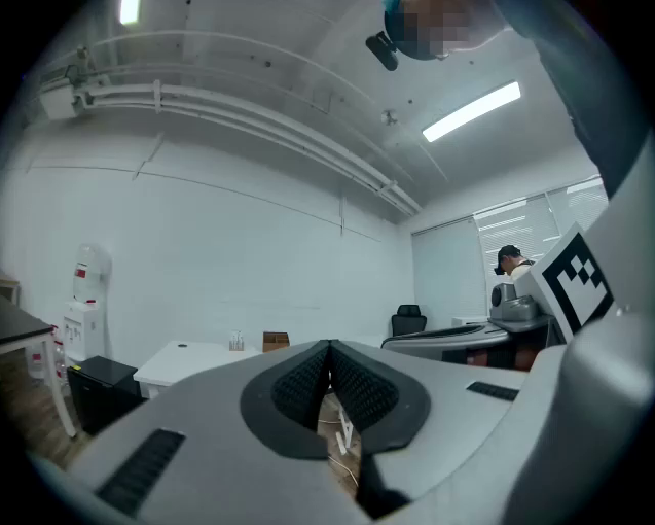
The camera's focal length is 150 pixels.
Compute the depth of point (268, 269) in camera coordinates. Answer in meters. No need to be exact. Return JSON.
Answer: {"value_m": 1.4}
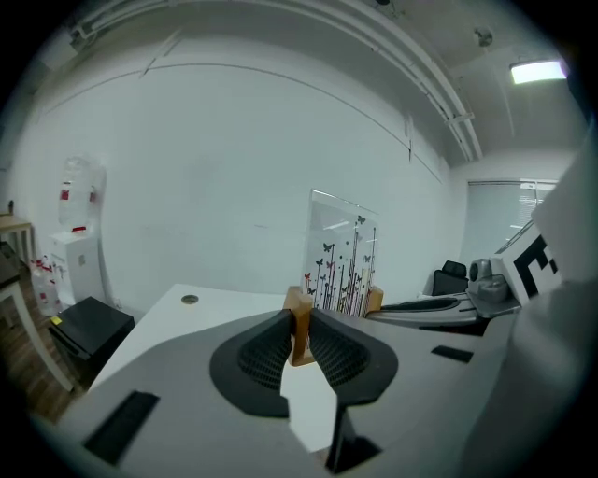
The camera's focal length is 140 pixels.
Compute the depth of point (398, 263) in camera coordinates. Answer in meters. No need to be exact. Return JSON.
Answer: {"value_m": 1.2}
